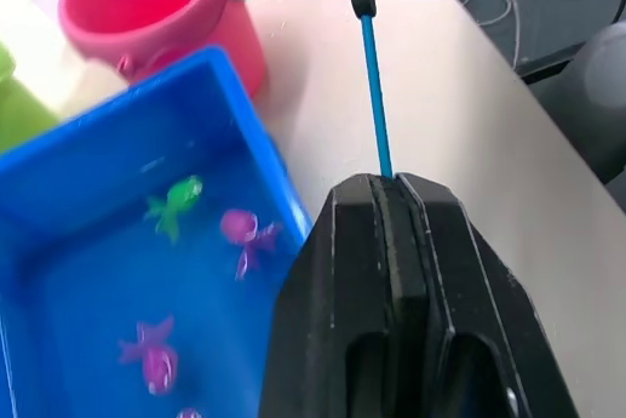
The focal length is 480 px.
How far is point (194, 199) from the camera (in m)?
0.293
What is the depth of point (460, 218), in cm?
7.0
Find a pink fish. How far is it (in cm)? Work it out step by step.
Position in the image: (160, 358)
Endpoints: (144, 324), (151, 393)
Size in pixels = √((151 - 144)² + (393 - 324)²) = 69 px
Physical size ≈ 3.8 cm
Distance = focal length × physical size / size in pixels = 480 × 3.8 / 69 = 26.4 cm
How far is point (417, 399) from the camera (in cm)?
6.5
